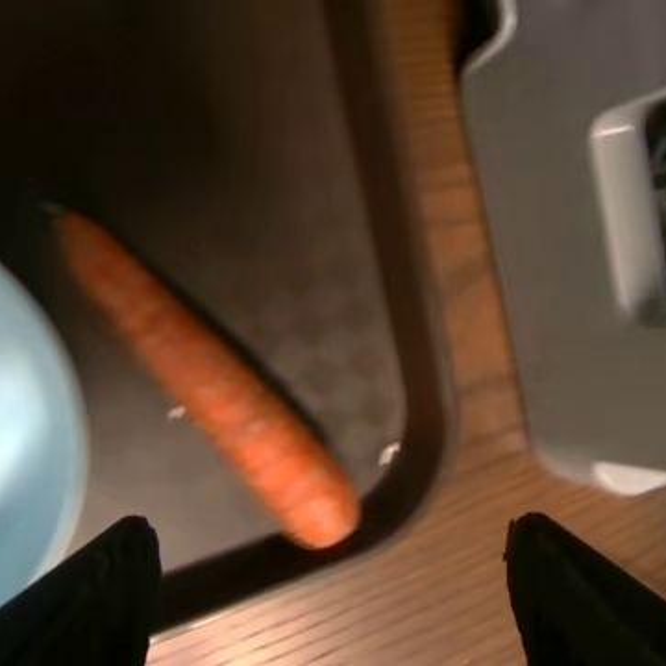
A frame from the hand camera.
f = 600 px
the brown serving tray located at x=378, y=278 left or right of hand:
Right
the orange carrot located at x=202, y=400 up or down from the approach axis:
Down
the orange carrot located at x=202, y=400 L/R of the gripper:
Left
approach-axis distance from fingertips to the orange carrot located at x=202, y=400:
0.08m
